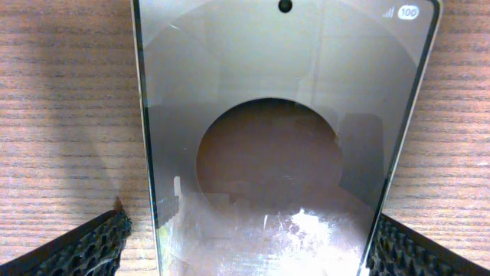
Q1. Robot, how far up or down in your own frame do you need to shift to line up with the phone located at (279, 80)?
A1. On the wrist cam picture, the phone located at (279, 80) is away from where the fingers aim, vertically, by 0.054 m up.

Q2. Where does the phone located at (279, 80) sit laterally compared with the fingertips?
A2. The side-to-side move that centers the gripper on the phone located at (279, 80) is 0.011 m to the right.

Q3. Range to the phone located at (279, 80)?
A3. The z-distance from the camera to the phone located at (279, 80) is 0.077 m.

